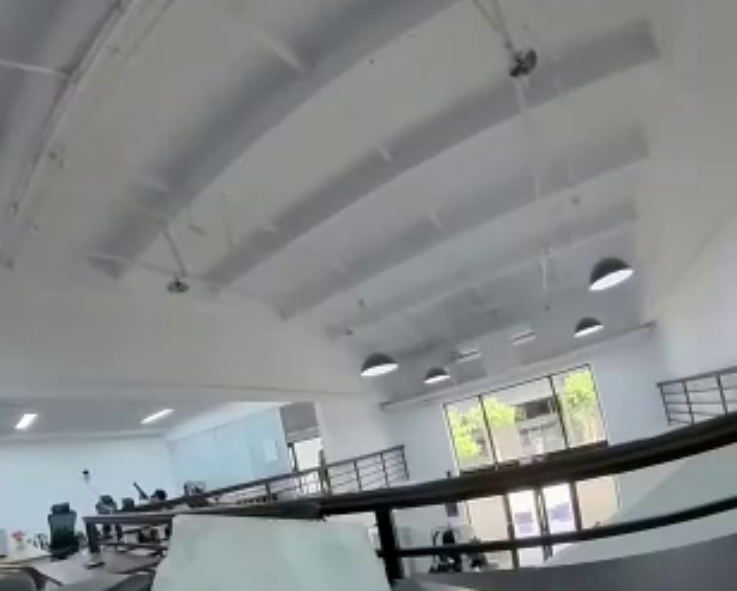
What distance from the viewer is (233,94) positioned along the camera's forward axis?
265.5cm

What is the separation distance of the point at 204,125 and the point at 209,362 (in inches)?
116.43

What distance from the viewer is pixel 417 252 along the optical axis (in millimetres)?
5340

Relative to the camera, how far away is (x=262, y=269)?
501.3cm

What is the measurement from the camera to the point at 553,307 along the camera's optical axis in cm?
739.5

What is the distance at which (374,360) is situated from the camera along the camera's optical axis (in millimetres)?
5175

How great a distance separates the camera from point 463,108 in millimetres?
3578

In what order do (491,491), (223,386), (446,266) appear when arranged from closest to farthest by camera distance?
1. (491,491)
2. (223,386)
3. (446,266)

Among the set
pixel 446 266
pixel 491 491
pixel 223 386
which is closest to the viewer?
pixel 491 491

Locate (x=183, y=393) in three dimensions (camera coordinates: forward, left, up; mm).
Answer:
(4009, 2293, -1142)

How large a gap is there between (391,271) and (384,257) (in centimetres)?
41.0

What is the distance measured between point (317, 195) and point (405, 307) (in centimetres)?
309.4

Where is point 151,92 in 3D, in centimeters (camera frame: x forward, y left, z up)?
(232.7, 142.8, 156.9)

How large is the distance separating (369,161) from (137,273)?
2874 mm

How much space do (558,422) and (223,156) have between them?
7447mm

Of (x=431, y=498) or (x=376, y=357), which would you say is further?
(x=376, y=357)

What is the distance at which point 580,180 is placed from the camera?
459.7 centimetres

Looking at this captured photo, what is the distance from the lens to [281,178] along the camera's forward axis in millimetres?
3736

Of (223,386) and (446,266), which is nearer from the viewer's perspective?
(223,386)

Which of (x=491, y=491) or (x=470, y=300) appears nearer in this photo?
(x=491, y=491)

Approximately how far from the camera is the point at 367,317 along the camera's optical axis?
6844 mm

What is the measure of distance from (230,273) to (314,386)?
2533mm

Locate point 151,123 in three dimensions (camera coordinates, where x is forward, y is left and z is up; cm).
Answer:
(253.1, 155.6, 143.6)
